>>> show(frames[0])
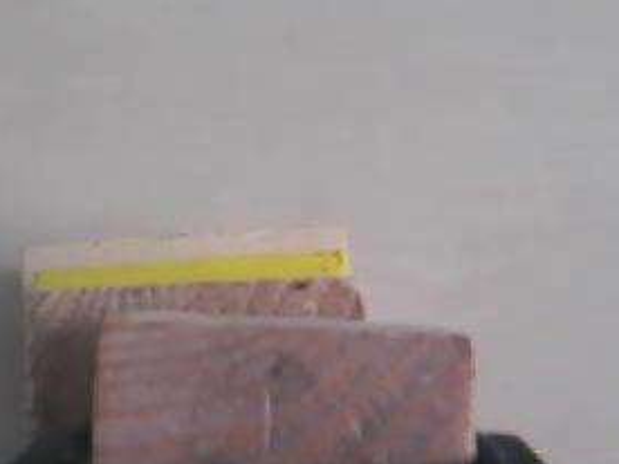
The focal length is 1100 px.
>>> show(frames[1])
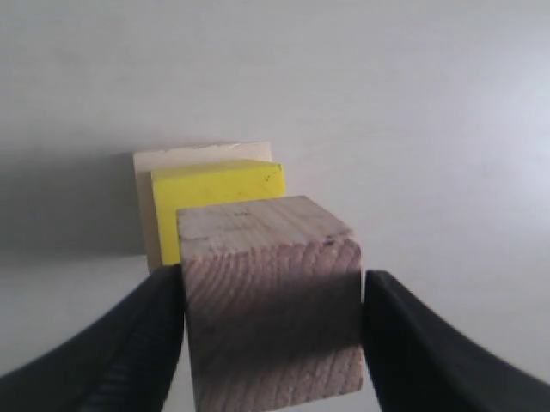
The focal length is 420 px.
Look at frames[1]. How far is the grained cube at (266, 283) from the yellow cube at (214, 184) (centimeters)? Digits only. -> 9.2
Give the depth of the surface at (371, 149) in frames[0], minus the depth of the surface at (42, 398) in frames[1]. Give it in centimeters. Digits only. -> 28.7
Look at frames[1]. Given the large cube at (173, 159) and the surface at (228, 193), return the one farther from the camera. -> large cube at (173, 159)
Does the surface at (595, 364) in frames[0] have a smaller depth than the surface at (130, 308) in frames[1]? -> no
